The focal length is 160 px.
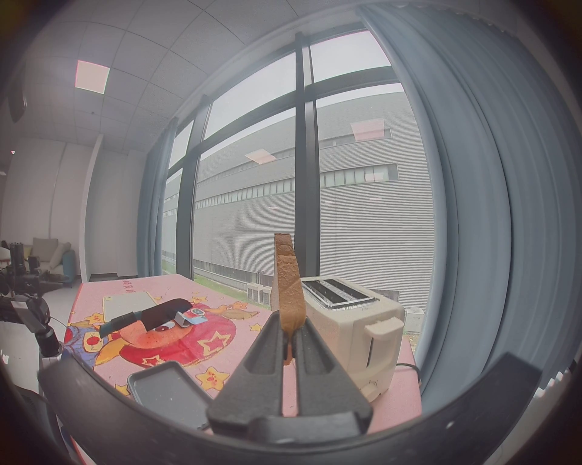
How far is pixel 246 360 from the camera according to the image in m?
0.052

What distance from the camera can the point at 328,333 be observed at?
16.2 cm

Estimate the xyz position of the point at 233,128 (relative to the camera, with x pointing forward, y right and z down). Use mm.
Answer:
(1228, -514, -942)

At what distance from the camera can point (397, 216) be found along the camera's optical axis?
0.607 metres

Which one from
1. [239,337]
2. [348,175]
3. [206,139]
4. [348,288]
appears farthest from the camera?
[206,139]

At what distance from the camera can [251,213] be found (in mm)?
1091

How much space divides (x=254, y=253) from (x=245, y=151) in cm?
81.4

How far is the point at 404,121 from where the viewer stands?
0.594 metres

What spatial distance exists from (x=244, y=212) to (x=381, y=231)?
902 mm

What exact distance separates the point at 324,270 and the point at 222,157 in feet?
4.362

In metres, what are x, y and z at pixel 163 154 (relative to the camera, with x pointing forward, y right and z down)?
(1.746, -1.819, -1.117)

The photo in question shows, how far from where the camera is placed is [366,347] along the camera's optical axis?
148 mm

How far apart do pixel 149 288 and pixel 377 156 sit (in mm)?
1239

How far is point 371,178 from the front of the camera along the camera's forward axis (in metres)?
0.670

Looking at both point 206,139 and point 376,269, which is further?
point 206,139

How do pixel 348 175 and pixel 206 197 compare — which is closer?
pixel 348 175

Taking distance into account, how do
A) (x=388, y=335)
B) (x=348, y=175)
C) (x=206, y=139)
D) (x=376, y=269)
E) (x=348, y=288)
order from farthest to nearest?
(x=206, y=139)
(x=348, y=175)
(x=376, y=269)
(x=348, y=288)
(x=388, y=335)

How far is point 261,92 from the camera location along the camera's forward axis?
3.703 feet

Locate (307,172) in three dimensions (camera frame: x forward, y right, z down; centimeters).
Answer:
(75.9, 8.8, -29.8)

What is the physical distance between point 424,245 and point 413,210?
16.0 centimetres

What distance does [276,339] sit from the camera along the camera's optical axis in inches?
2.56

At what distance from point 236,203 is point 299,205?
0.631 meters

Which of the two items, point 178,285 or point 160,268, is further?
point 160,268
